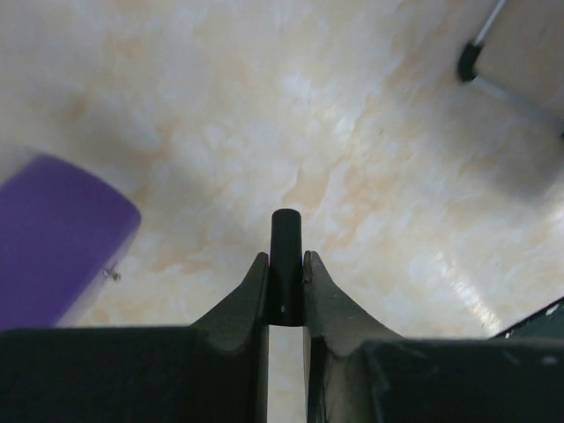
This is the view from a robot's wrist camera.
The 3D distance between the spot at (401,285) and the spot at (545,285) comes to 14 cm.
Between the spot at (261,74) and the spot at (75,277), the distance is 17 cm.
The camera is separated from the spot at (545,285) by 34 cm.
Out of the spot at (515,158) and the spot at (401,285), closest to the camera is the spot at (515,158).
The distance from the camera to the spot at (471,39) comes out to 25 cm.
